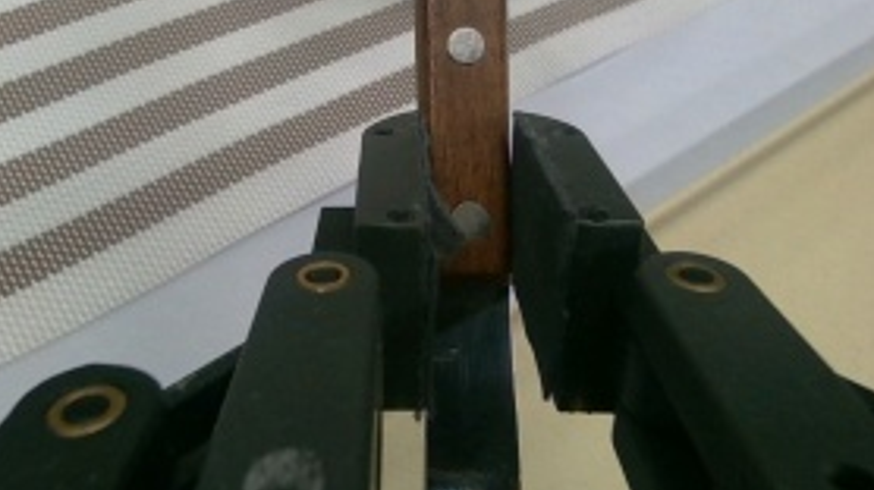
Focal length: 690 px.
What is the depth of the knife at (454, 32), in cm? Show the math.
Actual size ≈ 1.3 cm
Edges: (415, 34), (503, 31)
Apparent size = √((503 - 415)² + (34 - 31)²) = 88 px
Distance = focal length · actual size / apparent size = 690 · 1.3 / 88 = 10.2 cm
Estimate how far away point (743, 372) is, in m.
0.058
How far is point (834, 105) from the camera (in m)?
0.233
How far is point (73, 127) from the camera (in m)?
0.183
